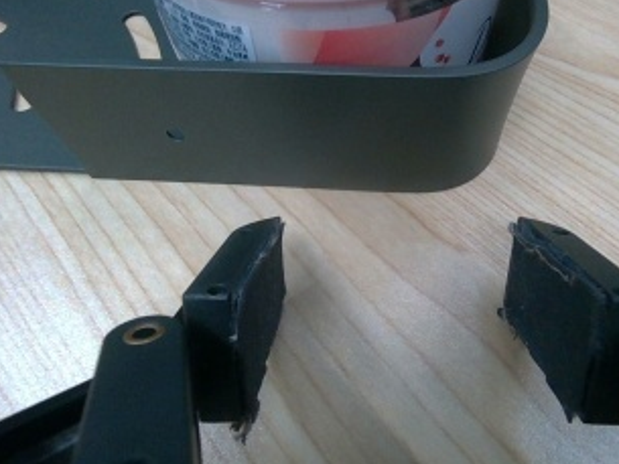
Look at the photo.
- Check which of the point at (551, 452) and the point at (583, 169) is farther from the camera.
- the point at (583, 169)
- Compare the point at (256, 392) with the point at (9, 298): which one is closer to the camera?
- the point at (256, 392)
- The point at (78, 272) — depth in cm? Round it.
- 12 cm
- Would the point at (303, 15) be more than 4.5 cm from the camera in this shot?
- yes
- Distance from the point at (78, 272) to the point at (256, 392) in cm? Round it.
- 7 cm
- Can you tell how far the point at (408, 27) is from the camera in cm? Round it.
- 9 cm
